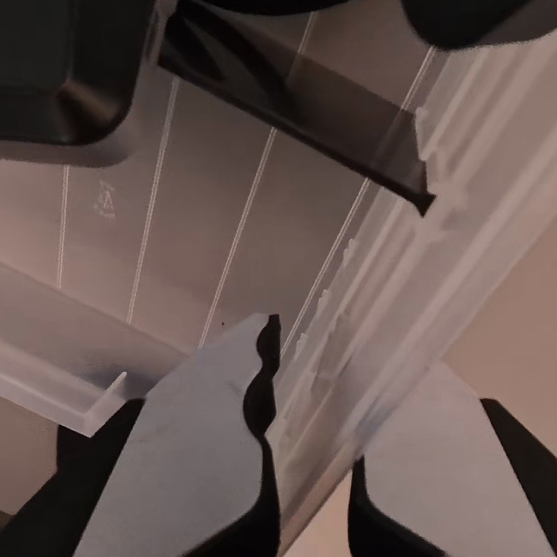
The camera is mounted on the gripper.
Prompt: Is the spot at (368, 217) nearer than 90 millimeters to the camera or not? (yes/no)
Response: No

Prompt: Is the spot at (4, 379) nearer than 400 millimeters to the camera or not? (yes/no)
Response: Yes

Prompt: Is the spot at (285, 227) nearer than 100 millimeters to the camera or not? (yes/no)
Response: No

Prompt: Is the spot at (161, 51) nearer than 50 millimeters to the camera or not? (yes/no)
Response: No

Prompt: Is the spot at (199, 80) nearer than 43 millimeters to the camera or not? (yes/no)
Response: No

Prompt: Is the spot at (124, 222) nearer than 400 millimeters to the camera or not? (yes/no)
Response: Yes

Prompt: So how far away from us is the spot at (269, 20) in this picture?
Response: From the viewpoint of this photo, the spot at (269, 20) is 146 millimeters away.

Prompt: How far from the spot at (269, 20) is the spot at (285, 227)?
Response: distance from the spot at (285, 227) to the spot at (269, 20) is roughly 62 millimeters

